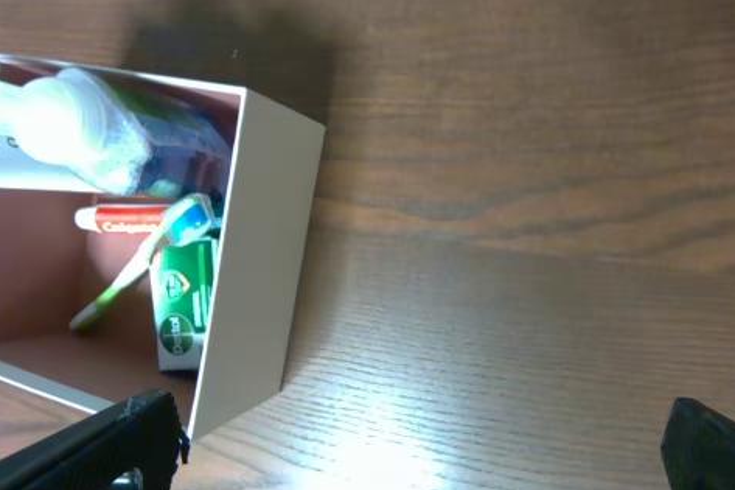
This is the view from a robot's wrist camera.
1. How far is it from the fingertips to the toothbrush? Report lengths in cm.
26.3
